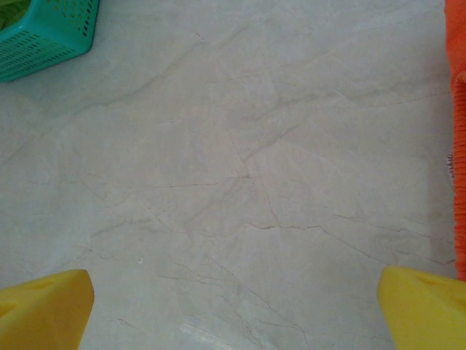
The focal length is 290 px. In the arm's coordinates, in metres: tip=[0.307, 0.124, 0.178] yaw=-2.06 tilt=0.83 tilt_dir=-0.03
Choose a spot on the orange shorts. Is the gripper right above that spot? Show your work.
Orange shorts: pixel (459, 145)
Going straight down, the gripper lands at: (320, 265)
Gap right in the image ≈ 0.095 m
Gap up in the image ≈ 0.071 m
Image right, in the arm's axes = (cos(yaw), sin(yaw)) = (cos(-2.06), sin(-2.06)) = (-0.470, -0.883)
Image up, in the arm's axes = (-sin(yaw), cos(yaw)) = (0.883, -0.470)
Move = gap right × image right + gap up × image up = 0.095 × (-0.470, -0.883) + 0.071 × (0.883, -0.470) = (0.018, -0.117) m
Goal = tip + move = (0.307, 0.124) + (0.018, -0.117) = (0.325, 0.007) m
Distance to move = √(0.018² + (-0.117)²) = 0.118 m
Lined up (within 0.02 m)? 0.118 ≥ 0.02, so no
